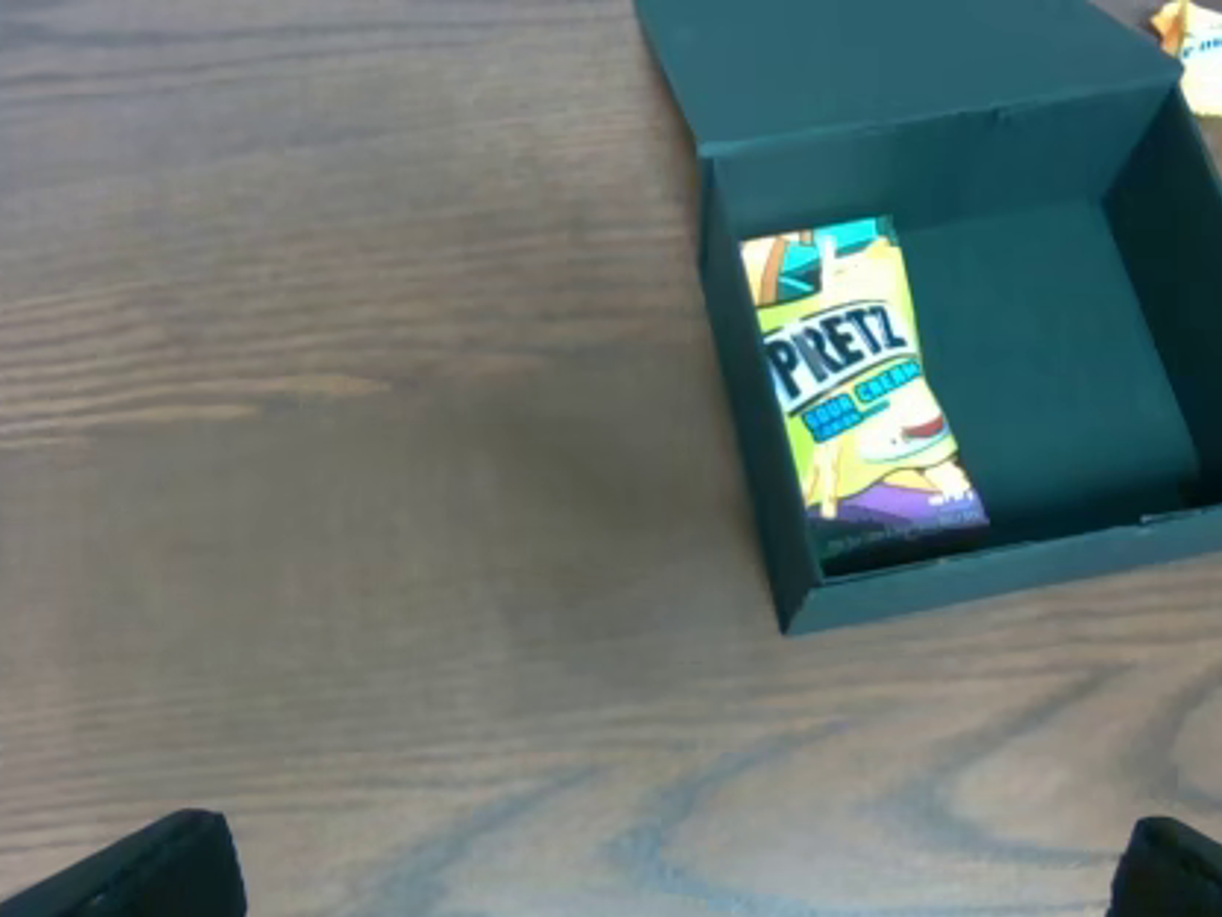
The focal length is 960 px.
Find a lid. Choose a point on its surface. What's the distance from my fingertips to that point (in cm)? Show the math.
Where the fingertips would meet: pixel (659, 868), depth ≈ 9.5 cm
Lid: pixel (788, 69), depth ≈ 40.8 cm
Forward = object depth - fingertip depth = 40.8 - 9.5 = 31.3 cm
Right of the fingertips ≈ 5.2 cm
Down from the fingertips ≈ -23.2 cm
Distance = √(forward² + right² + down²) = √(31.3² + 5.2² + (-23.2)²) = 39.3 cm
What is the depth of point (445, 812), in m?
0.375
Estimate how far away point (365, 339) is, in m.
0.438
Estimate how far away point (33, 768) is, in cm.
38.2
